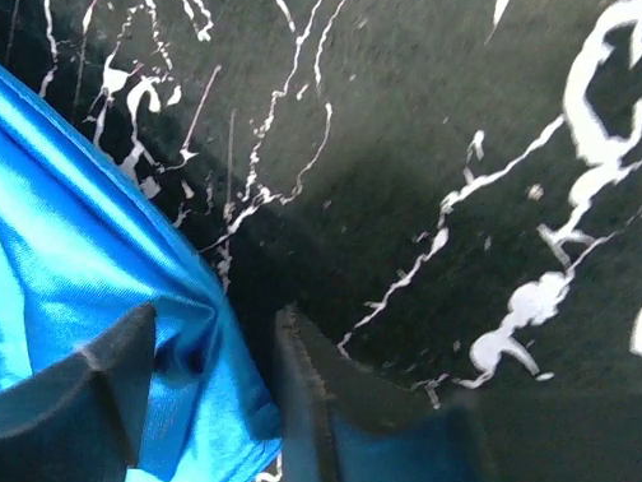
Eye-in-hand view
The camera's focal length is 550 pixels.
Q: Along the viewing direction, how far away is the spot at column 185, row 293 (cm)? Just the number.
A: 15.1
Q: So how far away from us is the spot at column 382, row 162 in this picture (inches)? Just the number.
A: 5.1
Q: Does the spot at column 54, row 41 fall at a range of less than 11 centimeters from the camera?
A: No
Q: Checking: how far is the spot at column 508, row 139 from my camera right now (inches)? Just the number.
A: 4.6
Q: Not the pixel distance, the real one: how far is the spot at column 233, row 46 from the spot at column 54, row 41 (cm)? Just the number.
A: 7.1
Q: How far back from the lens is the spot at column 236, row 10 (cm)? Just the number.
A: 13.4
